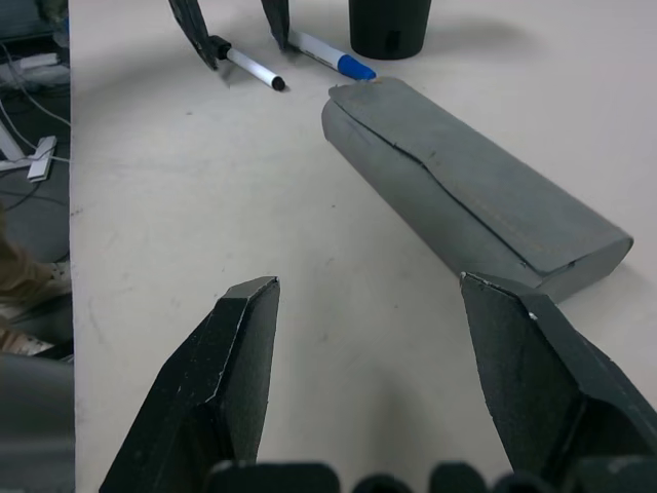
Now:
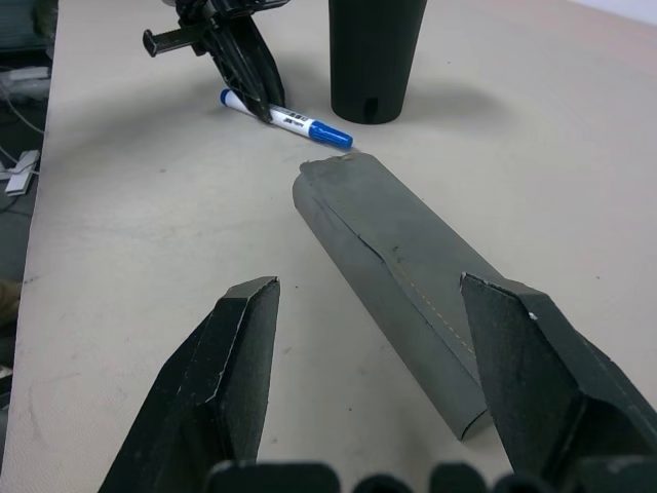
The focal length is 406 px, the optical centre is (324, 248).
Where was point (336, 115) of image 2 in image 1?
[356, 53]
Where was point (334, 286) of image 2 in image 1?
[370, 203]
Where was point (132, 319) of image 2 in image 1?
[177, 242]
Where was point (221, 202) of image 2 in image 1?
[251, 137]
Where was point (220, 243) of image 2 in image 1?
[254, 172]
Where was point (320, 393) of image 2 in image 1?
[366, 295]
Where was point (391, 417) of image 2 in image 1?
[438, 312]
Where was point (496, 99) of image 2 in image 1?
[519, 30]
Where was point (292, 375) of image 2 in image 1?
[336, 281]
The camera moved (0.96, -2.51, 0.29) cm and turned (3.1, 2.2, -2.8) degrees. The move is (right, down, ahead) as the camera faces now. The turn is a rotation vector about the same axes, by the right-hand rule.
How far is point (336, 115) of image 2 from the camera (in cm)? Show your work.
In image 1: (356, 53)
Lens distortion: small
Without the rotation = (356, 53) rotated by (-3.1, -2.2, 2.8) degrees = (348, 81)
Disparity in y = 81 − 115 = -34 px
Pixels from centre = 81 − 248 = -167 px
Depth = (focal length × move down − pixels from centre × move ahead) / disparity = (406 × (-2.51) − (-167) × 0.29) / (-34) = (-1019.06 − (-48.43)) / (-34) = -970.63 / (-34) = 28.5 cm
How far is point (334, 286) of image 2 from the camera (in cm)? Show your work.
In image 1: (370, 203)
Lens distortion: small
Without the rotation = (370, 203) rotated by (-3.1, -2.2, 2.8) degrees = (356, 227)
Disparity in y = 227 − 286 = -59 px
Pixels from centre = 227 − 248 = -21 px
Depth = (focal length × move down − pixels from centre × move ahead) / disparity = (406 × (-2.51) − (-21) × 0.29) / (-59) = (-1019.06 − (-6.09)) / (-59) = -1012.97 / (-59) = 17.2 cm
